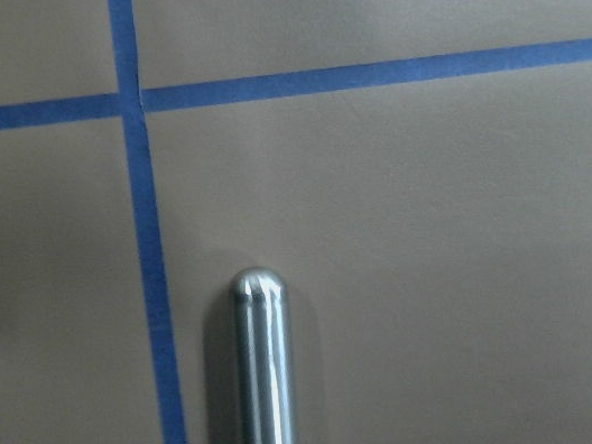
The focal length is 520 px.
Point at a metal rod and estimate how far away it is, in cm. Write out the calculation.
Location: (257, 287)
Endpoints: (237, 358), (290, 354)
Span in pixels = sqrt((290 - 237)^2 + (358 - 354)^2) = 53 px
Physical span: about 2.1 cm
Distance from the camera = focal length * physical span / span in pixels = 520 * 2.1 / 53 = 20.6 cm
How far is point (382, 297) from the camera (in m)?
0.215
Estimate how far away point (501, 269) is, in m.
0.218
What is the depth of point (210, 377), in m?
0.211
